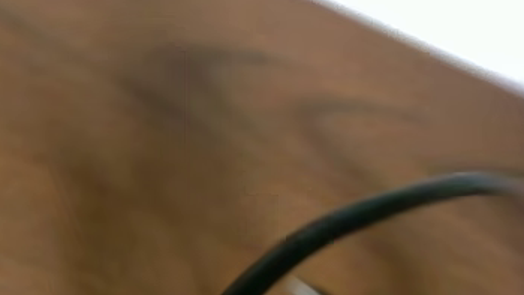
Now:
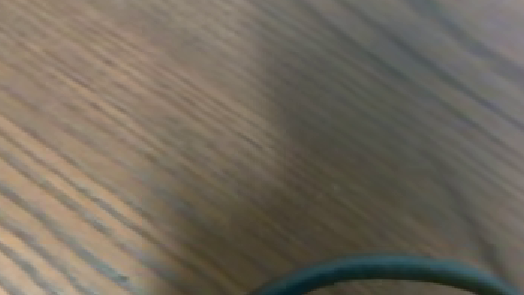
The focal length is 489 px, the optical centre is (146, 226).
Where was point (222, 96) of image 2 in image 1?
out of view
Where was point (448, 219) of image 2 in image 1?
[50, 159]
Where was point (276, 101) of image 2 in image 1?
out of view
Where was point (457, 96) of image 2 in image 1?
[45, 79]
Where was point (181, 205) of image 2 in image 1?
out of view
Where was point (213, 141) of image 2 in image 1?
out of view
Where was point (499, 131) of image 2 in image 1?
[75, 97]
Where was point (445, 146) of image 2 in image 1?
[41, 113]
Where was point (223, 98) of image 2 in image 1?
out of view
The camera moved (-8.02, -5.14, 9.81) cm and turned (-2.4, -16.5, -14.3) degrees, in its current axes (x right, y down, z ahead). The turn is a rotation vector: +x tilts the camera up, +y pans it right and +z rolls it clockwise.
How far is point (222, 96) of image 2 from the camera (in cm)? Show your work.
Same point in image 1: out of view, so can't triangulate
Depth by eye ≈ 20.3 cm
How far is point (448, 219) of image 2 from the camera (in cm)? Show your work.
Same point in image 1: (50, 159)
Lens distortion: small
With the camera's turn undone = (50, 159) rotated by (2.4, 16.5, 14.3) degrees = (213, 135)
Shift in x = 213 − 448 = -235 px
Pixels from centre = 213 − 146 = 67 px
Depth = (focal length × move right − pixels from centre × move ahead) ÷ shift = (489 × (-8.02) − 67 × 9.81) ÷ (-235) = (-3921.78 − 657.27) ÷ (-235) = -4579.05 ÷ (-235) = 19.5 cm
